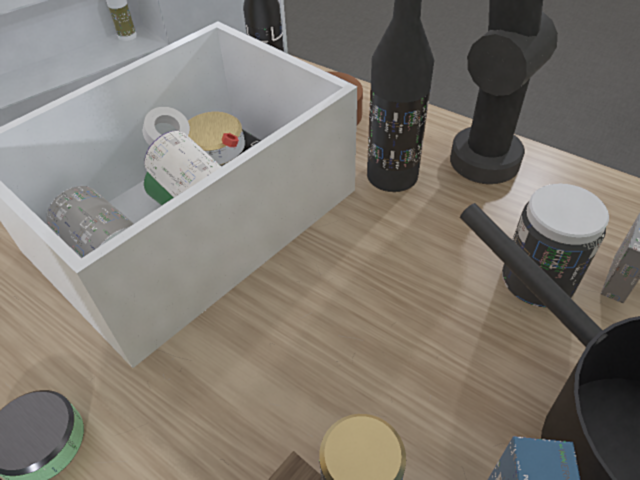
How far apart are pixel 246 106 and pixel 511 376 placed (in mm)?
535

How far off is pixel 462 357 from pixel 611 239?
0.911 feet

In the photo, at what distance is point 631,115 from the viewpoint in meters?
2.273

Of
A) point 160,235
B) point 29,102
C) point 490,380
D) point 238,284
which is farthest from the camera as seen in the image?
point 29,102

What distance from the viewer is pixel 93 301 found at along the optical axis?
1.665 feet

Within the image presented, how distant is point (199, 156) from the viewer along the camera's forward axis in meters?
0.643

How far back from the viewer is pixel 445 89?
2444 millimetres

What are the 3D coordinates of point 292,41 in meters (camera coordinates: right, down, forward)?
(-0.140, -1.013, 2.773)

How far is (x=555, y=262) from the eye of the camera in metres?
0.574

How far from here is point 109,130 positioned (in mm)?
720

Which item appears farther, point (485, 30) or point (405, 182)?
point (485, 30)

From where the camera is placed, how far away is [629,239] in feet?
1.987

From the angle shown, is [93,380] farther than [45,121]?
No

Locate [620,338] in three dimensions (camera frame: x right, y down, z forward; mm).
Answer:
(283, 93, 511)

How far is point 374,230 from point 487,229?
8.37 inches

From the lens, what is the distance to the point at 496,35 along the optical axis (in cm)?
63.3

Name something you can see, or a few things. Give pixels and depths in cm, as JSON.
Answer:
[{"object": "jar", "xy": [558, 237], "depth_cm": 55.3}]

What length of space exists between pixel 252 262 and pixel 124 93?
280 millimetres
